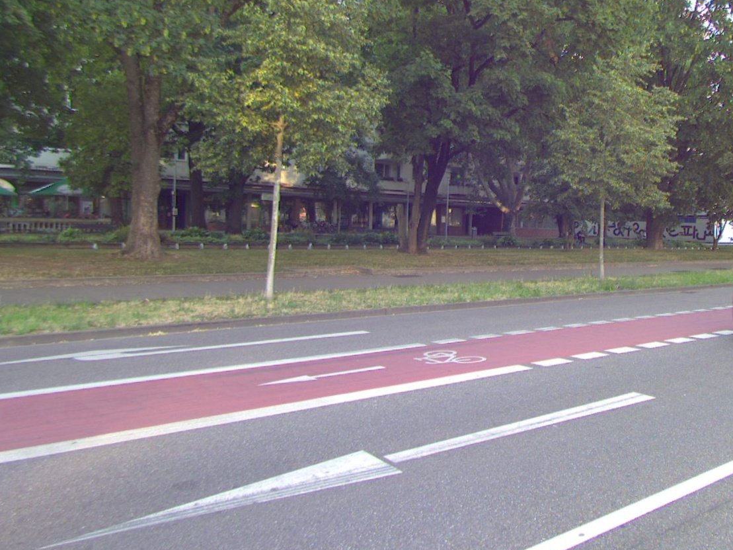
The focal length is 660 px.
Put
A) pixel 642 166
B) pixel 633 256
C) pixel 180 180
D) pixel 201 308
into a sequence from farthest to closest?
pixel 180 180 > pixel 633 256 > pixel 642 166 > pixel 201 308

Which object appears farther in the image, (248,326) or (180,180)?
(180,180)

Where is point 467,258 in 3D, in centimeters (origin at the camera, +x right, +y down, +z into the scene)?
(357, -58, 2285)

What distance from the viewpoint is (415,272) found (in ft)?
64.6

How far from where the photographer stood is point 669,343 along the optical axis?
860 cm

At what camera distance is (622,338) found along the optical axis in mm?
9067

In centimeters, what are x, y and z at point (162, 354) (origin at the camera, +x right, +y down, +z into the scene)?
(-242, 91, 842)

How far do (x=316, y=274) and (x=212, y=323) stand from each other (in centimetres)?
744

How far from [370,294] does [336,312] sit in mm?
2277

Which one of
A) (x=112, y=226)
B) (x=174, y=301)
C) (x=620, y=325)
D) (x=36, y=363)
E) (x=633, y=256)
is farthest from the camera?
(x=112, y=226)

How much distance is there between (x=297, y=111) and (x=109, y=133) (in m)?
11.7

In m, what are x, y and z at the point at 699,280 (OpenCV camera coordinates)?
(10.04, 0.19, 18.72)

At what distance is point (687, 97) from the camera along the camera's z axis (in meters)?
24.5

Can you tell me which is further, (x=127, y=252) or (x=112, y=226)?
(x=112, y=226)

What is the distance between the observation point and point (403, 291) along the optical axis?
15078 millimetres

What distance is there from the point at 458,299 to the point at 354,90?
4.63 metres

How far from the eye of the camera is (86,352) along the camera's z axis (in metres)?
8.60

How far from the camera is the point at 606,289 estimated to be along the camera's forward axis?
16075 mm

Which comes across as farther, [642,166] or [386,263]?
[386,263]

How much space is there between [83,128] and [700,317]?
690 inches

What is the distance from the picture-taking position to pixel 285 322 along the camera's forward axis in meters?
11.1

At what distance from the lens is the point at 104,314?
1049 centimetres

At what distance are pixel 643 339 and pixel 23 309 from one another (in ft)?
32.4
